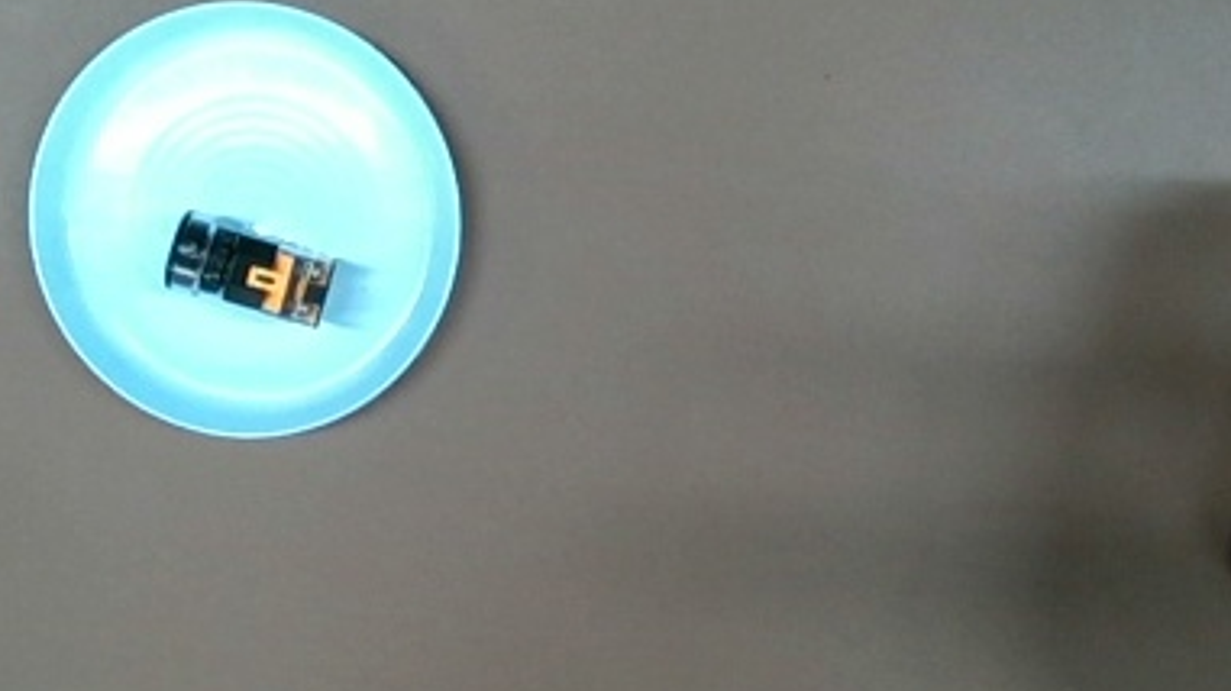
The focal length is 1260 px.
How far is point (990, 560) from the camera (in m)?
0.57
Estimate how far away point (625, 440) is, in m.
0.56
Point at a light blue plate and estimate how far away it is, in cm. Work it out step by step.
Location: (266, 117)
Edge pixels: (245, 4), (245, 437)
Size in pixels = 437 − 4 = 433 px
True size ≈ 18.5 cm
Distance = focal length × true size ÷ size in pixels = 1260 × 18.5 ÷ 433 = 53.8 cm
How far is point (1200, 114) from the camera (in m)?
0.54
